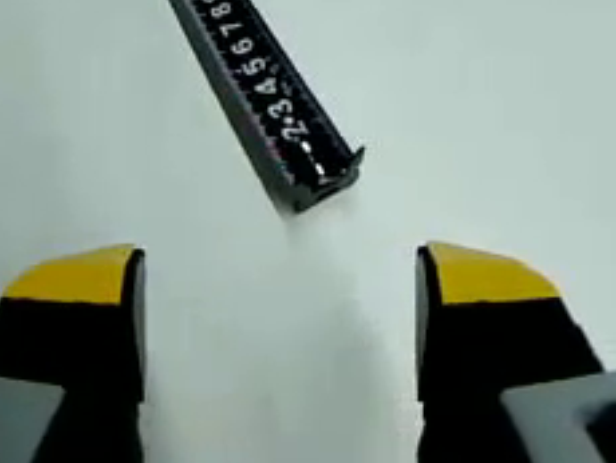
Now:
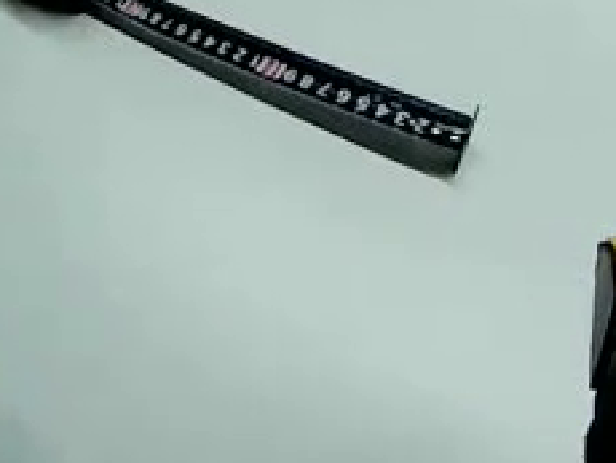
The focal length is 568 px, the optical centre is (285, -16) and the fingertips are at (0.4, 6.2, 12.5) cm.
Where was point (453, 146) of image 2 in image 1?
[314, 187]
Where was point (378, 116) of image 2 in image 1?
[257, 92]
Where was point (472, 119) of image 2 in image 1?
[353, 160]
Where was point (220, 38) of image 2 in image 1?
out of view
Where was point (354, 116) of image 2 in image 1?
[233, 77]
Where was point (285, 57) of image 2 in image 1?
out of view
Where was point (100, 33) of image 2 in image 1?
out of view
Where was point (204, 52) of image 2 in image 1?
out of view
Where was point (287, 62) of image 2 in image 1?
out of view
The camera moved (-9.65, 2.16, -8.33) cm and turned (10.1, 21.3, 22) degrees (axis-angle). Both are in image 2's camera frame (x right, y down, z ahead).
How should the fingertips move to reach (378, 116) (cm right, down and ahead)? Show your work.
Same point in image 1: (257, 92)
Lens distortion: small
Without the rotation = (257, 92) rotated by (-10.1, -21.3, -22) degrees = (100, 259)
Shift in x = 100 - 378 = -278 px
Pixels from centre = 100 - 285 = -185 px
Depth = (focal length * move right - pixels from centre * move ahead) / shift = (568 * (-9.65) - (-185) * (-8.33)) / (-278) = (-5481.2 - 1541.05) / (-278) = -7022.25 / (-278) = 25.3 cm
Right of the camera ~ 4.3 cm
Down from the camera ~ 6.1 cm
From the fingertips = (right, down, depth) - fingertips = (4.3, 6.1, 25.3) - (0.4, 6.2, 12.5) = (3.9, -0.1, 12.8) cm
Between the fingers? no
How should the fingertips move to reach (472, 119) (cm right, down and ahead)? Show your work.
Same point in image 1: (353, 160)
Lens distortion: large, but it has little effect on this depth
Without the rotation = (353, 160) rotated by (-10.1, -21.3, -22) degrees = (228, 276)
Shift in x = 228 - 472 = -244 px
Pixels from centre = 228 - 285 = -57 px
Depth = (focal length * move right - pixels from centre * move ahead) / shift = (568 * (-9.65) - (-57) * (-8.33)) / (-244) = (-5481.2 - 474.81) / (-244) = -5956.01 / (-244) = 24.4 cm
Right of the camera ~ 8.5 cm
Down from the camera ~ 6.1 cm
From the fingertips = (right, down, depth) - fingertips = (8.5, 6.1, 24.4) - (0.4, 6.2, 12.5) = (8.1, -0.1, 11.9) cm
Between the fingers? no
